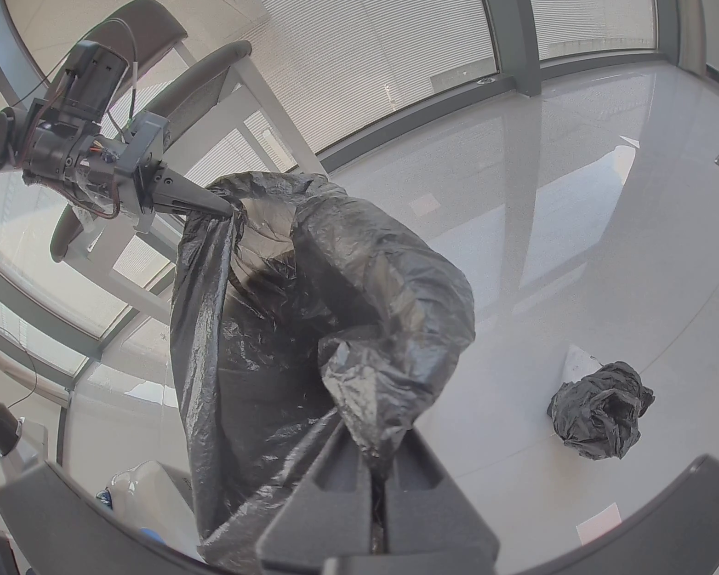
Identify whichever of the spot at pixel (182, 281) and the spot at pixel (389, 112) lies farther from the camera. spot at pixel (389, 112)
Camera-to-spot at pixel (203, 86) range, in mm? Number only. 194
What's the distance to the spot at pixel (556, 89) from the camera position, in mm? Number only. 532
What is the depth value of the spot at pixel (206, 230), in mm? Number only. 188
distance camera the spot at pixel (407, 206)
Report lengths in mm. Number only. 553
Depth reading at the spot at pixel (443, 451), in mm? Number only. 287
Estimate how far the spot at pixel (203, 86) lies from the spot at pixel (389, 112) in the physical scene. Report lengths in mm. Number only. 736
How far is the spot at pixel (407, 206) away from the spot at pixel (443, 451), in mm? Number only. 507
